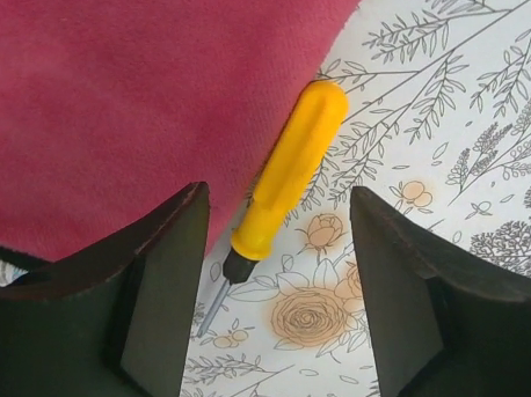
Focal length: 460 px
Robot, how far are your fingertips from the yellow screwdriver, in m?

0.037 m

